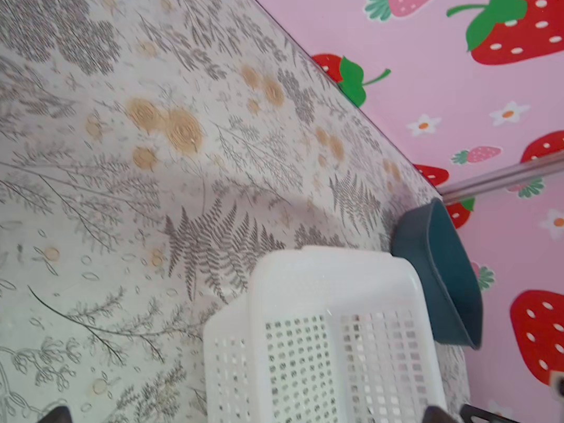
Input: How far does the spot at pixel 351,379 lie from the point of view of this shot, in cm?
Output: 42.3 centimeters
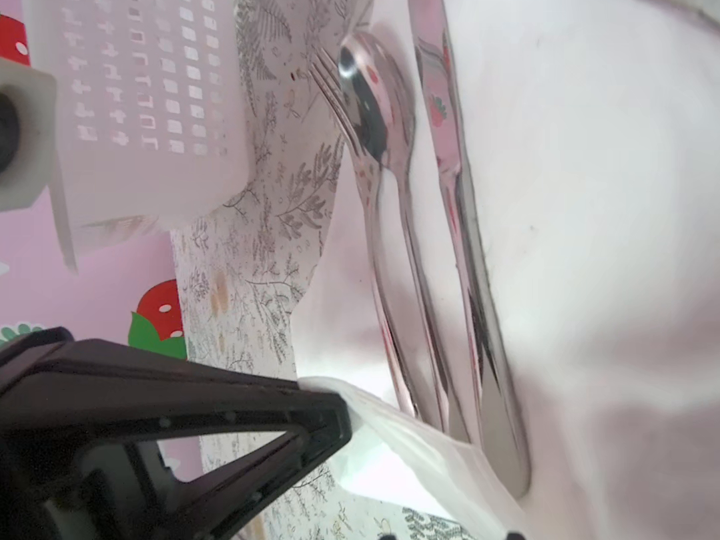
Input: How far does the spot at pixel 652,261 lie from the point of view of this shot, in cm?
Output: 8.6 centimeters
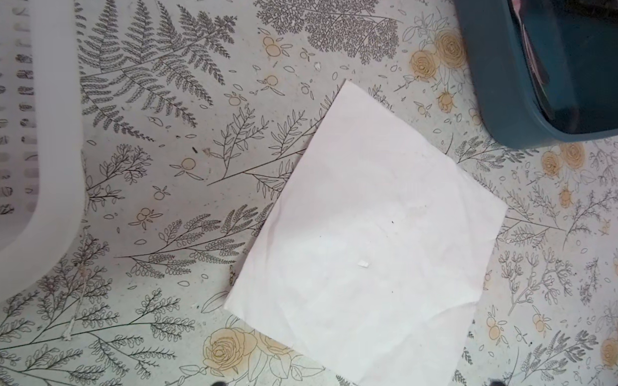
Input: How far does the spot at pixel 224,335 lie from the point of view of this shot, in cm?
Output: 23.7 centimeters
